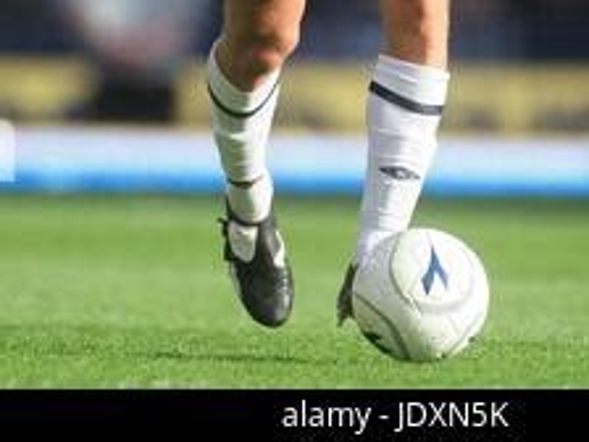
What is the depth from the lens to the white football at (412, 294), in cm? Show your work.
Edge pixels: (351, 294), (490, 294)
Physical span parallel to the image plane ≈ 31.0 cm
Apparent span = 490 − 351 = 139 px
Focal length ≈ 2880 px
Depth = focal length × physical span ÷ apparent span = 2880 × 31.0 ÷ 139 = 642.3 cm
